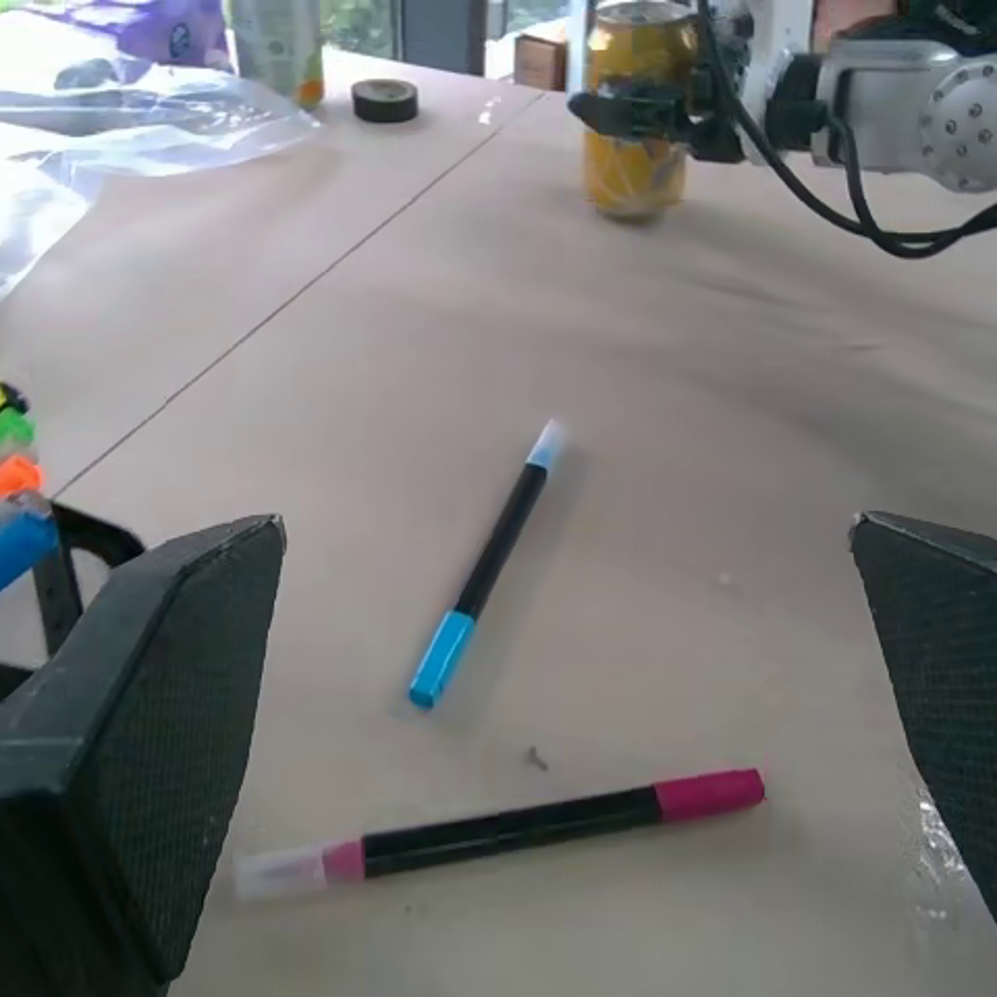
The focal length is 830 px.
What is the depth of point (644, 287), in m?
0.434
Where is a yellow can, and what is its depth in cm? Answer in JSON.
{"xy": [644, 40], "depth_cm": 42.4}
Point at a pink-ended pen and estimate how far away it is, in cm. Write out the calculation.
Location: (316, 867)
Endpoints: (235, 881), (762, 786)
Span in the image = √((762 - 235)² + (881 - 786)²) = 535 px
Real span ≈ 13.8 cm
Distance = focal length × real span / span in the image = 830 × 13.8 / 535 = 21.4 cm
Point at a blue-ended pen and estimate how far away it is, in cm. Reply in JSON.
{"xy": [449, 642], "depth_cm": 25.3}
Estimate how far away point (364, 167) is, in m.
0.537
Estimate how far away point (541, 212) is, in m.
0.497
